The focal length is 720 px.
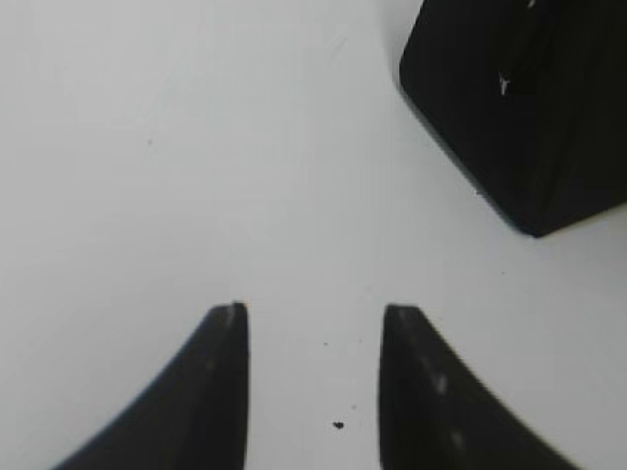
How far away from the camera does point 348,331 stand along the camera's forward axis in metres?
0.382

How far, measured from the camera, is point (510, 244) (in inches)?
16.73

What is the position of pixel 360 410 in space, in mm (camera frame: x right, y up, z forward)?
(22, -83, 357)

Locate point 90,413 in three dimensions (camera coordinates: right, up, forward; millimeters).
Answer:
(-103, -82, 347)

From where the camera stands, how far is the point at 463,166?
1.512 ft

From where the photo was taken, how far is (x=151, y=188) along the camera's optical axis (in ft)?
1.417

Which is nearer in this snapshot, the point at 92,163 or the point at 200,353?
the point at 200,353

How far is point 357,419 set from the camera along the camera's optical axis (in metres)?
0.354

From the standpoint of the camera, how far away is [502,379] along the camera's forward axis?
14.64 inches

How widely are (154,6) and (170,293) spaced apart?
263 millimetres

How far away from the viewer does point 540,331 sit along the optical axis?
39.0 centimetres

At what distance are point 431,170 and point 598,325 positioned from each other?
0.432 ft

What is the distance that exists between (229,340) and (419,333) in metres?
0.027

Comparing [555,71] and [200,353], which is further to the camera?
[555,71]

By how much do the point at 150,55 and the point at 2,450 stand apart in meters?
0.284

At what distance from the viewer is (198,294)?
389 mm

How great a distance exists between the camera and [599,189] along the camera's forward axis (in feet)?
1.331

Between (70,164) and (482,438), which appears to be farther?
(70,164)

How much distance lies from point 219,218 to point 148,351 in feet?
0.297

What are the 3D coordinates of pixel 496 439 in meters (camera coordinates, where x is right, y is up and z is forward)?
(0.020, -0.022, 0.081)

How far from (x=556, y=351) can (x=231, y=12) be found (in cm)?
33.8
